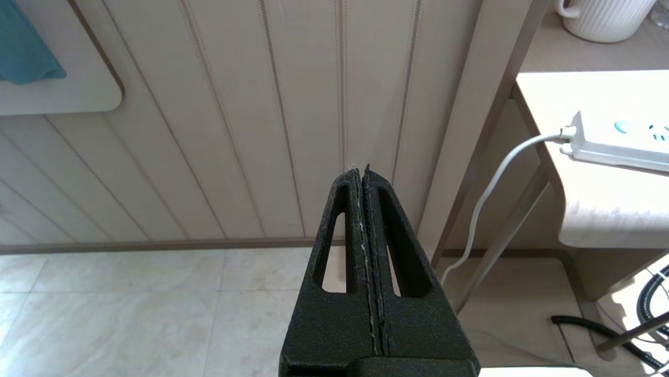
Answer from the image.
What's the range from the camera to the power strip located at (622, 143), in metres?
Looks like 0.351 metres.
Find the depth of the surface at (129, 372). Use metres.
Its depth is about 0.954 metres.
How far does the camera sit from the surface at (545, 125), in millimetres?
I'd say 413 millimetres.
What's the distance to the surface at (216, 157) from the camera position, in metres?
It's about 0.745 metres away.
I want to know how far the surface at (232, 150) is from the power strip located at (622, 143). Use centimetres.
Straight line: 61.7 centimetres.
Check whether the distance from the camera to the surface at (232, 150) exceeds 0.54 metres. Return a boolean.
True
